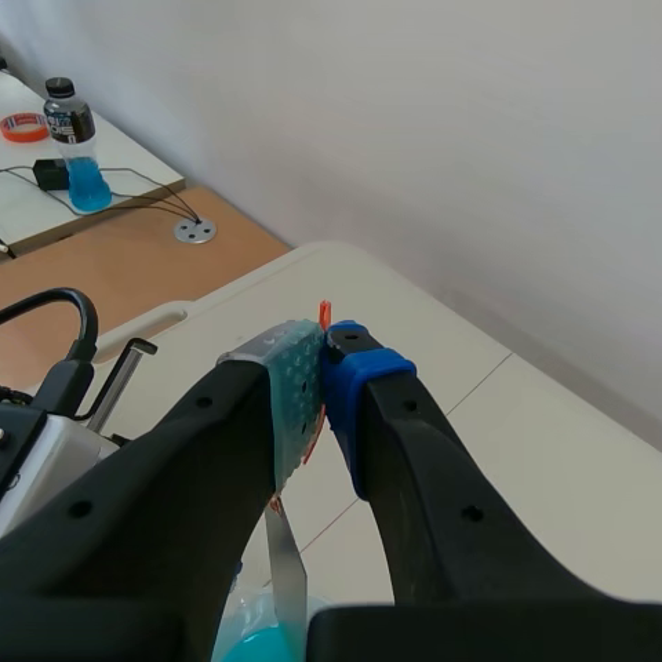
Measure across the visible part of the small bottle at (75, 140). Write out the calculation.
Physical span ≈ 22.5 cm
Edge pixels: (57, 78), (97, 210)
Span in pixels = √((97 - 57)² + (210 - 78)²) = 138 px
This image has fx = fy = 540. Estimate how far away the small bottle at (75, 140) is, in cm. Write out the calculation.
Distance from the camera = focal length × physical span / span in pixels = 540 × 22.5 / 138 = 88.0 cm
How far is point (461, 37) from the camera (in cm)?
58.4
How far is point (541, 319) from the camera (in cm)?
69.6
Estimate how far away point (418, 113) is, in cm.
66.8
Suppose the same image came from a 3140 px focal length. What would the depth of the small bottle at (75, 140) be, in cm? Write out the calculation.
Distance from the camera = focal length × physical span / span in pixels = 3140 × 22.5 / 138 = 512.0 cm
